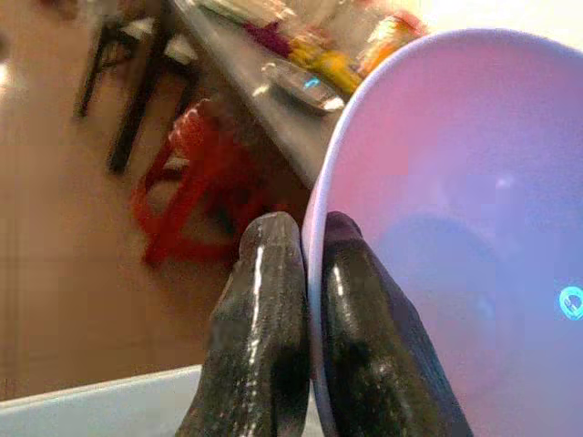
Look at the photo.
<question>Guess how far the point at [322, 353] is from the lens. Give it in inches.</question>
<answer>I'd estimate 2.5 in.</answer>
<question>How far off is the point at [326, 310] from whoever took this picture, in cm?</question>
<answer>Approximately 6.6 cm.</answer>
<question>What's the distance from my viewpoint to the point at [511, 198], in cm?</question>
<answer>The camera is 13.9 cm from the point at [511, 198].</answer>
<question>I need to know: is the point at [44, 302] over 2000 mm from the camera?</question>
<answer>No.</answer>
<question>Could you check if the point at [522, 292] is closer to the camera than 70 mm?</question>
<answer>No.</answer>
